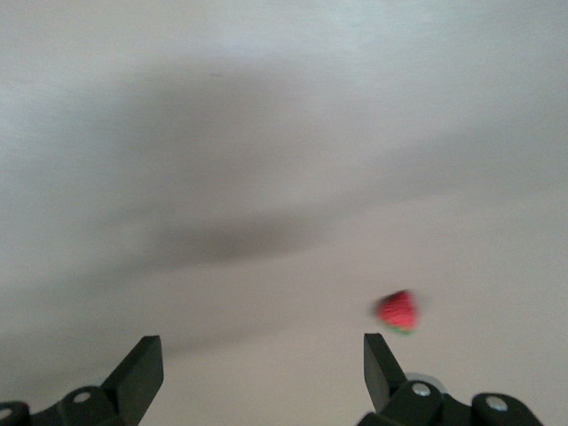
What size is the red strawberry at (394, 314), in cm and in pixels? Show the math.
Physical size ~ 3.5 cm
Endpoints: (380, 319), (416, 308)
Apparent size = sqrt((416 - 380)**2 + (319 - 308)**2) = 38 px
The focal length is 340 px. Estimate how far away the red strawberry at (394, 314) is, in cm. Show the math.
Depth = focal length * physical size / apparent size = 340 * 3.5 / 38 = 31.3 cm
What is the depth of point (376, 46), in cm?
22.9
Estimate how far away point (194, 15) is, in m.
0.218
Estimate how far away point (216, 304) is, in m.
0.311
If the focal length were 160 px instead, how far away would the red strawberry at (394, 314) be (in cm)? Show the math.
Depth = focal length * physical size / apparent size = 160 * 3.5 / 38 = 14.7 cm
